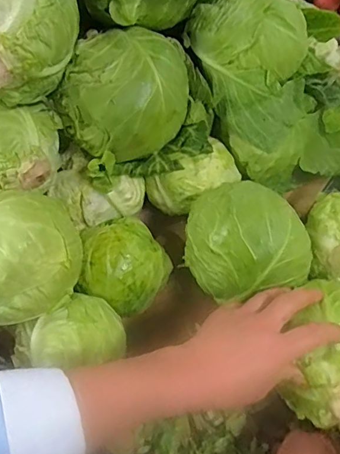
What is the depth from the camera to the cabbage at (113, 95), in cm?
53.3
